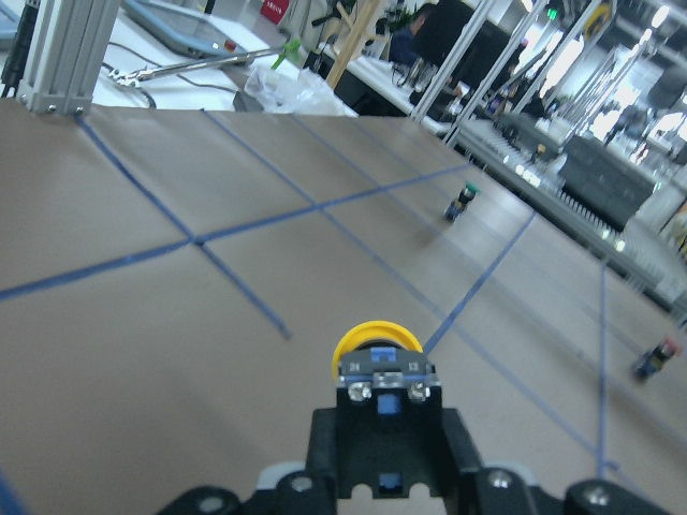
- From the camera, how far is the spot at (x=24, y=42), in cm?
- 53.6 centimetres
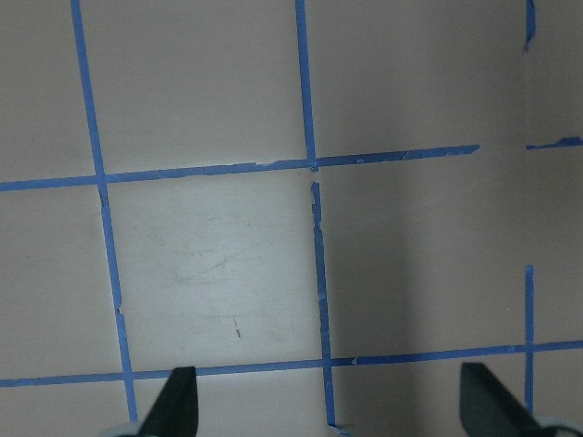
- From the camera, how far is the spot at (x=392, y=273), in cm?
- 50.0 centimetres
